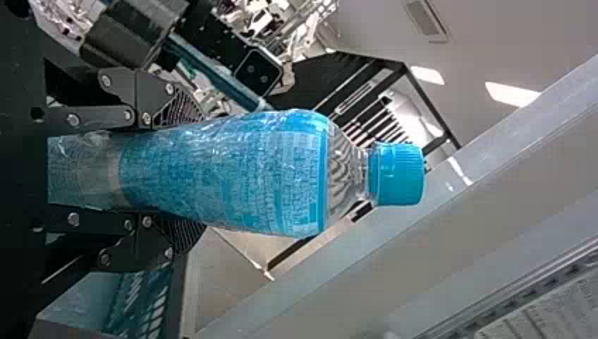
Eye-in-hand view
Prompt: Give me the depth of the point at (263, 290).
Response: I'd estimate 24.0 centimetres.

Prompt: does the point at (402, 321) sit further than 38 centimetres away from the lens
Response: No

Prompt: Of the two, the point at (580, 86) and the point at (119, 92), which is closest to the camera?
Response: the point at (119, 92)

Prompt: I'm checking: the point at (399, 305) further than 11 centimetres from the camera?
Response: Yes

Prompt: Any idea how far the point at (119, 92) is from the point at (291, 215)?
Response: I'd say 8.4 centimetres.

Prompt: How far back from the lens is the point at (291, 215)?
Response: The camera is 11.2 centimetres from the point at (291, 215).

